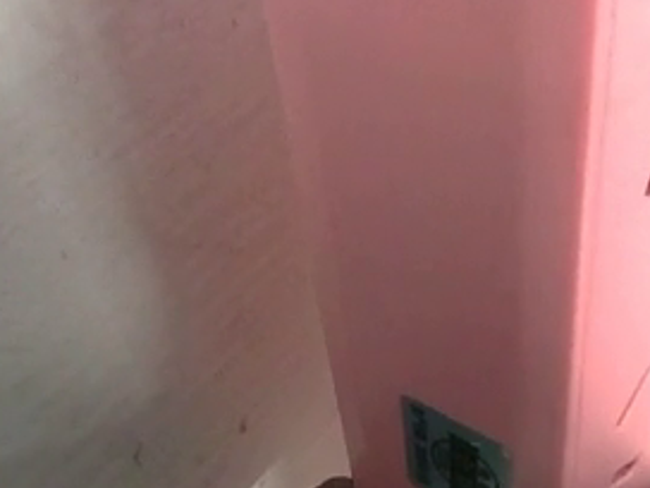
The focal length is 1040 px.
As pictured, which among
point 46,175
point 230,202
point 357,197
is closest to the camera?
point 357,197

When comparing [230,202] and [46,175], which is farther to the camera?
[230,202]

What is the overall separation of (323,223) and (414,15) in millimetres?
25

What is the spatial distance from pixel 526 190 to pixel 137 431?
0.237ft

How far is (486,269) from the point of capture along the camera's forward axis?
82 millimetres

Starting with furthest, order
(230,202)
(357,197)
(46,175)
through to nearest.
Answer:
(230,202) > (46,175) > (357,197)

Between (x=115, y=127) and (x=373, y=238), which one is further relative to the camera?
(x=115, y=127)

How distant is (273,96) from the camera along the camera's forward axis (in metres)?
0.13

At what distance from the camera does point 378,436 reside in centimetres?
10.9

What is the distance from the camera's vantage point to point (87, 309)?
0.12 meters

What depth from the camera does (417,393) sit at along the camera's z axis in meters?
0.10

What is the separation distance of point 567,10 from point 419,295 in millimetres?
32

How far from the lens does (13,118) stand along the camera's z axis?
10.4cm

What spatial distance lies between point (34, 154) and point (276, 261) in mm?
44

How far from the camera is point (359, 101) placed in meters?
0.08

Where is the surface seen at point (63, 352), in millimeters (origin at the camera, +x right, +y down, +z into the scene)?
(-27, 12, 117)

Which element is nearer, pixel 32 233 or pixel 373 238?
pixel 373 238

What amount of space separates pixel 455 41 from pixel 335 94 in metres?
0.01

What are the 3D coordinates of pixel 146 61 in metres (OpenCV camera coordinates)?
(-0.017, -0.018, 0.115)

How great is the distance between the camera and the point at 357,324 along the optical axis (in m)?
0.10

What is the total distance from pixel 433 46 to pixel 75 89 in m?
0.05

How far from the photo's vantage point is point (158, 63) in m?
0.12

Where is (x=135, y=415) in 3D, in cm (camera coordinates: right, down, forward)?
(-2.2, 2.1, 13.0)
